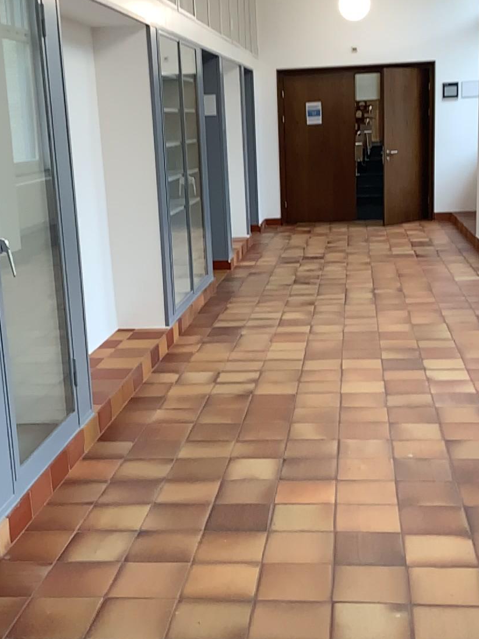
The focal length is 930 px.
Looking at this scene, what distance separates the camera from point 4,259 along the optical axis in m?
3.99

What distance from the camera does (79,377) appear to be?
4.51 meters

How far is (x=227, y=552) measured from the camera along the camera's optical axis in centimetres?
332

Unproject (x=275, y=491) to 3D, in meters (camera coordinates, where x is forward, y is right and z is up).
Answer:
(3.85, 0.15, -0.71)

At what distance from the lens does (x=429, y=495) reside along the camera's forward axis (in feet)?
12.2

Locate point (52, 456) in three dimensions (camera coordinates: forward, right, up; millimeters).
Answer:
(4126, -826, -608)

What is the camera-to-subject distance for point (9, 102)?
421 cm

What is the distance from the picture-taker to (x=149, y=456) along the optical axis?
14.1 ft

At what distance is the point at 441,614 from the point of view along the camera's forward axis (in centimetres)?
284

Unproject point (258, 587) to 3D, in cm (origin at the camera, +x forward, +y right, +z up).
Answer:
(306, 6, -88)

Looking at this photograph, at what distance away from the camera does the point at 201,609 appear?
2.94m

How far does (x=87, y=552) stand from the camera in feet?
11.0
